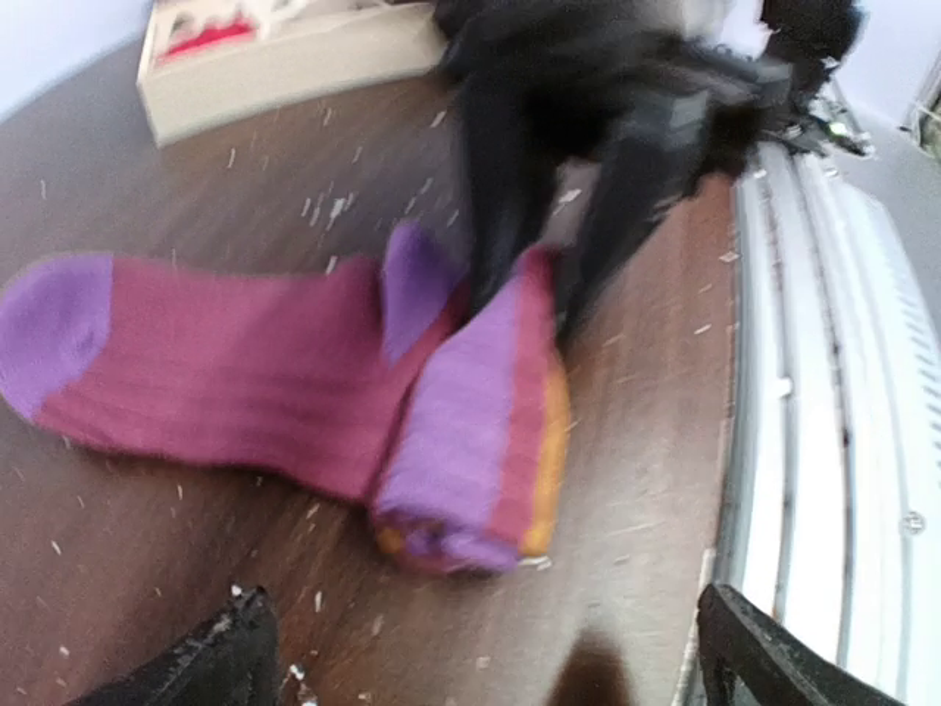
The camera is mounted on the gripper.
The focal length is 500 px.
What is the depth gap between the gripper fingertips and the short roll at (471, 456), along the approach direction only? Looks like 27mm.
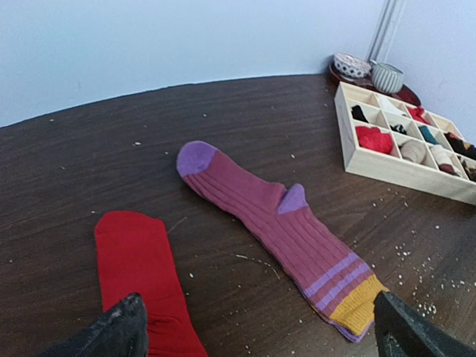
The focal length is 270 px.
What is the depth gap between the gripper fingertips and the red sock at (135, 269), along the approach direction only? Looks like 114mm.
